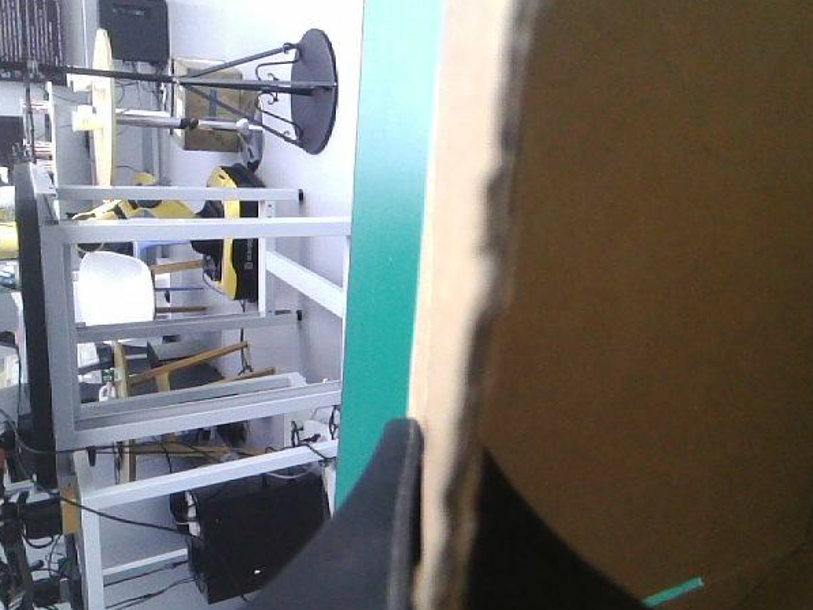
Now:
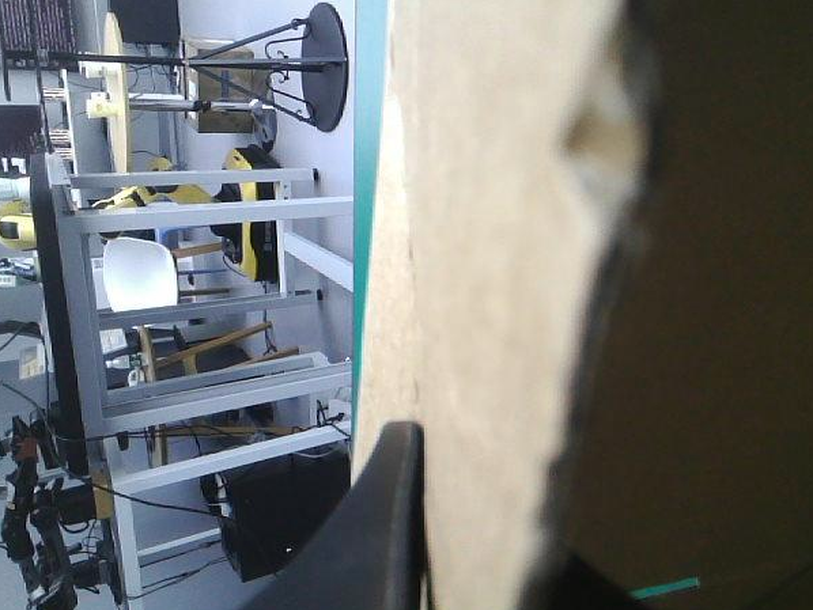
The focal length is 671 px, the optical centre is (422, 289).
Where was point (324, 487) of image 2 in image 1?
[295, 508]
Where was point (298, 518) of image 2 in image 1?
[268, 540]
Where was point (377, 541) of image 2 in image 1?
on the gripper
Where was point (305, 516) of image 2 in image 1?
[275, 538]
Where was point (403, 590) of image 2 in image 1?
on the gripper
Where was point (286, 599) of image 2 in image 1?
on the gripper
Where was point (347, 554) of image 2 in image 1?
on the gripper
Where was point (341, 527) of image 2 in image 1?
on the gripper
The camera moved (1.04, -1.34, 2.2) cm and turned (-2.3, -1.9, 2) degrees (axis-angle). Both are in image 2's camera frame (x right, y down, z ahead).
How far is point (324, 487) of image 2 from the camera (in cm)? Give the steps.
In image 1: (295, 508)
Lens distortion: small
Without the rotation = (295, 508) rotated by (2.3, 1.9, -2) degrees = (326, 481)
Shift in y = 481 - 487 = -6 px, too small to triangulate
Estimated depth ~ 250.7 cm
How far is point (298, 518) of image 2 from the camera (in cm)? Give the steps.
In image 1: (268, 540)
Lens distortion: small
Without the rotation = (268, 540) rotated by (2.3, 1.9, -2) degrees = (301, 513)
Shift in y = 513 - 518 = -5 px, too small to triangulate
Estimated depth ~ 245.6 cm
